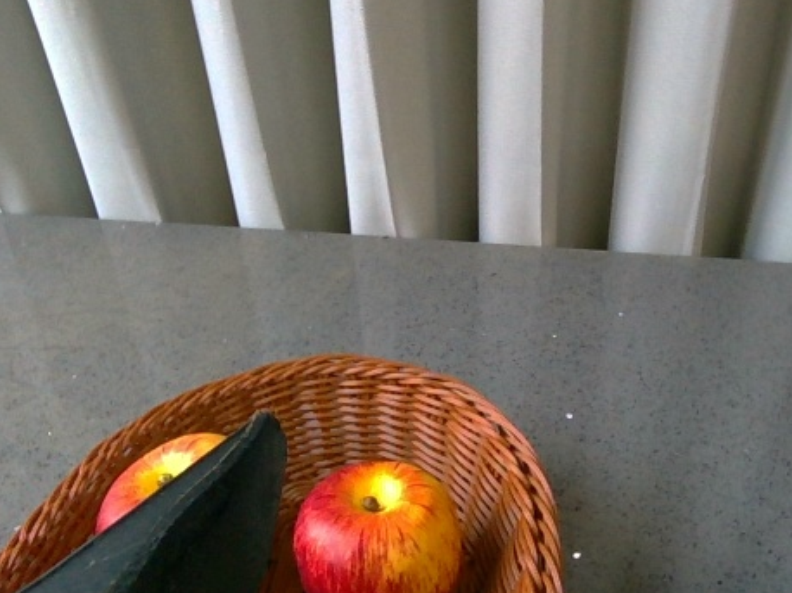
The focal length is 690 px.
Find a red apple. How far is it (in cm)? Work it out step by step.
Position in the image: (376, 545)
Edge pixels: (293, 548), (464, 548)
Apparent size = 464 − 293 = 171 px
Actual size ≈ 7.4 cm
Depth = focal length × actual size ÷ apparent size = 690 × 7.4 ÷ 171 = 29.9 cm
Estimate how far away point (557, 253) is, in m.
0.685
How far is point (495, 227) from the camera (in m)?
0.690
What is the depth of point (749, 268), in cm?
66.1
